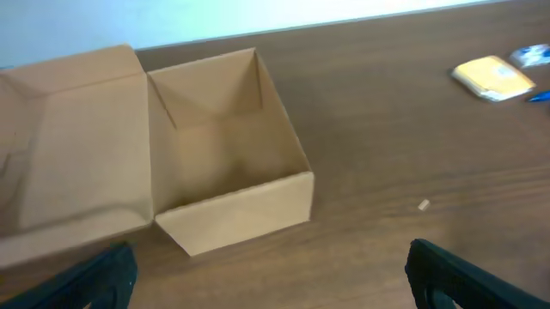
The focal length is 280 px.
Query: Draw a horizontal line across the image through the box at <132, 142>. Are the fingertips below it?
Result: yes
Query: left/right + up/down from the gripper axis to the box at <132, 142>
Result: left 0.136 meters; down 0.034 meters
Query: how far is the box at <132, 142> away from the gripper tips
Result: 0.223 meters
